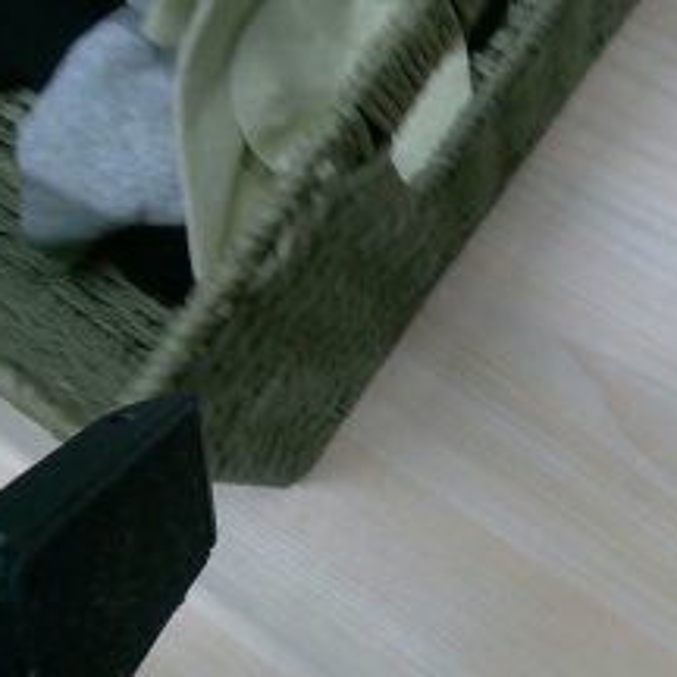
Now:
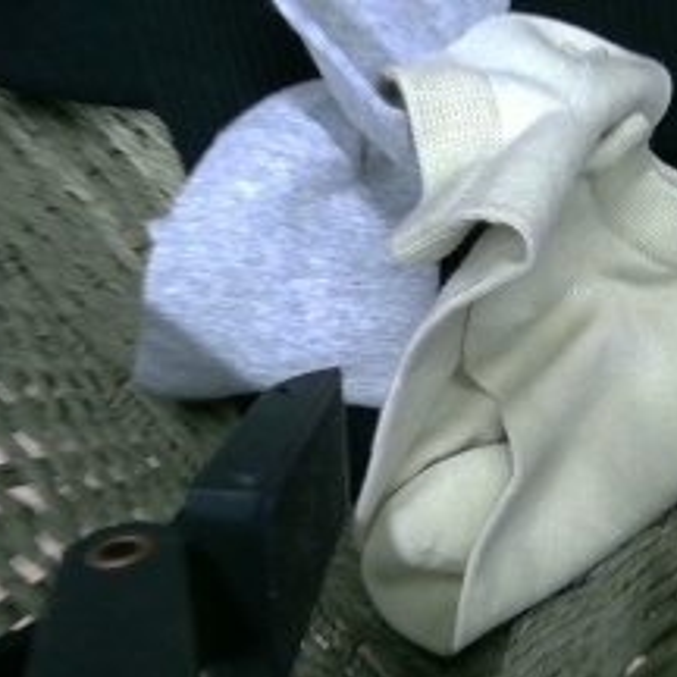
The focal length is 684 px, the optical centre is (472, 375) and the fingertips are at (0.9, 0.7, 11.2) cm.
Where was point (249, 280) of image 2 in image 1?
[88, 132]
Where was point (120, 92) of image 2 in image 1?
out of view
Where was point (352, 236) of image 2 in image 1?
[159, 95]
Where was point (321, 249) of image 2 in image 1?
[136, 103]
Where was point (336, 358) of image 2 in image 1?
[166, 180]
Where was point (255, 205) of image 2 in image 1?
[84, 82]
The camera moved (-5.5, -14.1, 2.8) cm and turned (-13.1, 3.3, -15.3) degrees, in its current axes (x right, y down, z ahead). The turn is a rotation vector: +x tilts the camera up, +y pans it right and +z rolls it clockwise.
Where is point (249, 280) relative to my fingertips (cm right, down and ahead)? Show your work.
In image 1: (88, 132)
Lens distortion: small
Without the rotation = (88, 132) rotated by (13.1, -3.3, 15.3) degrees = (91, -197)
Disparity in y = -197 - 280 = -477 px
Pixels from centre = -197 - 375 = -572 px
Depth = (focal length * move down - pixels from centre * move ahead) / disparity = (684 * (-14.1) - (-572) * 2.8) / (-477) = (-9644.4 - (-1601.6)) / (-477) = -8042.8 / (-477) = 16.9 cm
Right of the camera = (x - centre x) * depth / focal length = (249 - 472) * 16.9 / 684 = -5.5 cm
Down from the camera = (y - centre y) * depth / focal length = (280 - 375) * 16.9 / 684 = -2.3 cm
From the fingertips = (right, down, depth) - fingertips = (-5.5, -2.3, 16.9) - (0.9, 0.7, 11.2) = (-6.4, -3.0, 5.7) cm
Between the fingers? no
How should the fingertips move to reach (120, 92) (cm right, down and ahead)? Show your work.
In image 1: out of view, so can't triangulate
Depth by eye ~ 18.7 cm
Right of the camera = (x - centre x) * depth / focal length = (120 - 472) * 18.7 / 684 = -9.6 cm
Down from the camera = (y - centre y) * depth / focal length = (92 - 375) * 18.7 / 684 = -7.7 cm
From the fingertips = (right, down, depth) - fingertips = (-9.6, -7.7, 18.7) - (0.9, 0.7, 11.2) = (-10.5, -8.4, 7.5) cm
Between the fingers? no
